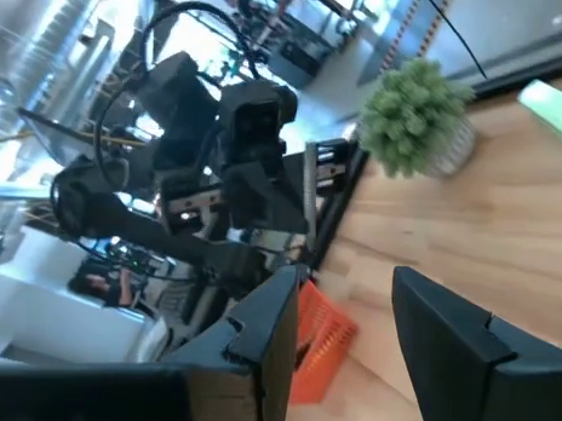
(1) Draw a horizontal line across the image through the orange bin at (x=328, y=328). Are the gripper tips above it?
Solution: Yes
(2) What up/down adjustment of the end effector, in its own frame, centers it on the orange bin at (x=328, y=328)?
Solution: Down: 10.7 inches
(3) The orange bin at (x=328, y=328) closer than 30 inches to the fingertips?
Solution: Yes
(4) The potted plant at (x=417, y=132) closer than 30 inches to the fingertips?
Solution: Yes
